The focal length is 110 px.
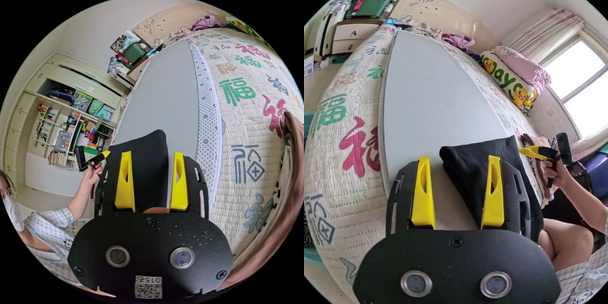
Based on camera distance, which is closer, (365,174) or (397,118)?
(365,174)

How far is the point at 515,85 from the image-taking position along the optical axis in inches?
49.89

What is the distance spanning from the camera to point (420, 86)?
33.4 centimetres

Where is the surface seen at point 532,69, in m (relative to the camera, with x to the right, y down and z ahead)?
(0.971, -1.065, 1.008)

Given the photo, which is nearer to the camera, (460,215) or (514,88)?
(460,215)

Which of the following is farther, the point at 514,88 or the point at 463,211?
the point at 514,88

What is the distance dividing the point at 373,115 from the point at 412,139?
119mm

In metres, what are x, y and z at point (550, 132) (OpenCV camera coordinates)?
(1.697, -0.364, 1.570)

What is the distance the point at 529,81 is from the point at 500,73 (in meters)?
0.460

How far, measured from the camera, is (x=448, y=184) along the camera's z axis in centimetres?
21.8

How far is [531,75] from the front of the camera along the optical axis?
1.056m

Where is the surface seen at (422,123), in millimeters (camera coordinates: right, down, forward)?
(-83, -71, 267)

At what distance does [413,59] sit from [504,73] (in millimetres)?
1467

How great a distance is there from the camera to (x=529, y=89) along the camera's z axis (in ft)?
3.931

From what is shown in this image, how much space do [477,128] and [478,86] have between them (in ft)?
1.789

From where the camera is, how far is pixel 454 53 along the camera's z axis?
107.3 centimetres

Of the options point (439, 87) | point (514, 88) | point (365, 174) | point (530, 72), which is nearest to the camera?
point (365, 174)

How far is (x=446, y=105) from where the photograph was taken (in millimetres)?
363

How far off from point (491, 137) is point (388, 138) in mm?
361

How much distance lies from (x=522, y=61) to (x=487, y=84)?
817 mm

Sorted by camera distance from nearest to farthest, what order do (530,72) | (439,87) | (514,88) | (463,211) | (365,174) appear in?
(365,174)
(463,211)
(439,87)
(530,72)
(514,88)

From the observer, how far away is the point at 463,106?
1.403ft

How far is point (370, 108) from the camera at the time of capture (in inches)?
8.60
